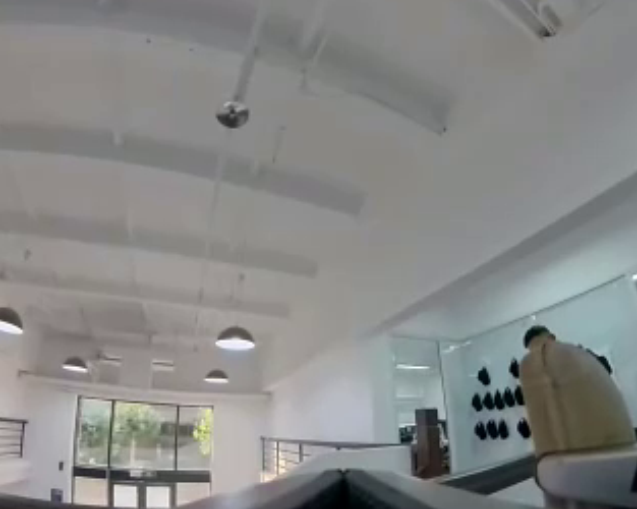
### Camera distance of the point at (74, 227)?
Along the camera's viewing axis, the point at (74, 227) is 379 cm out.

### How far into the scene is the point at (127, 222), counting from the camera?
Looking through the camera, the point at (127, 222) is about 394 cm away.

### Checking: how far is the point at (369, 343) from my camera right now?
The depth of the point at (369, 343) is 372 cm.

